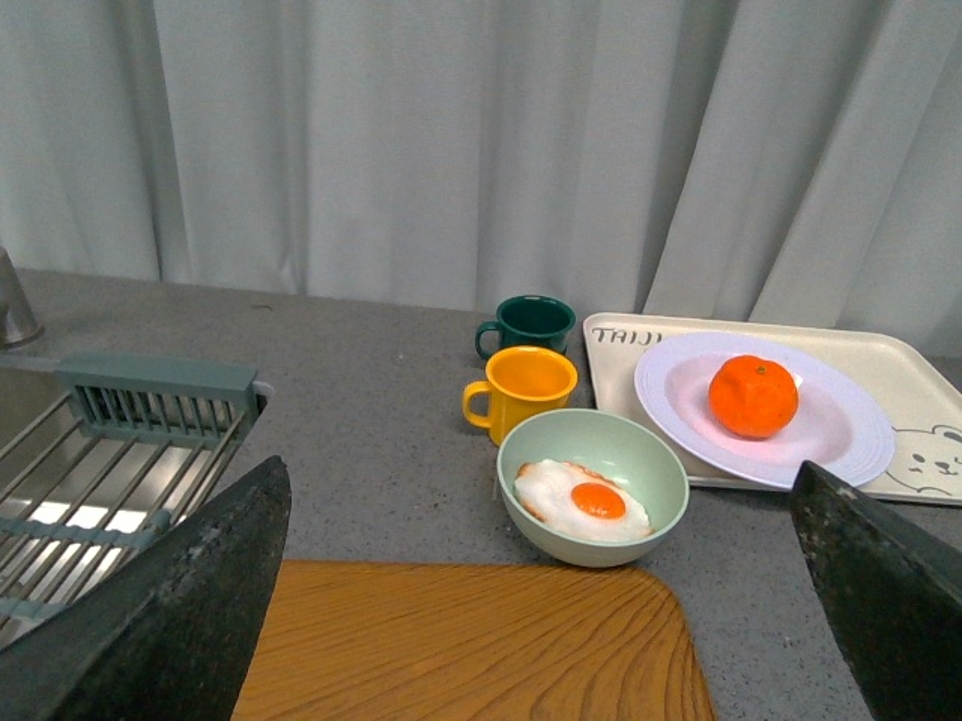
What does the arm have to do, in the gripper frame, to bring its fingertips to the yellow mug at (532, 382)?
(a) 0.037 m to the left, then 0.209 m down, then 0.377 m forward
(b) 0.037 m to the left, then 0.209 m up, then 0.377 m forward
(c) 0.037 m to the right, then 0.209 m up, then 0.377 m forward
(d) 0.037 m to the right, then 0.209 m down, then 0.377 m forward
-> (d) 0.037 m to the right, then 0.209 m down, then 0.377 m forward
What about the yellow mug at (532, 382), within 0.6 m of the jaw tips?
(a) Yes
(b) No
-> (a) Yes
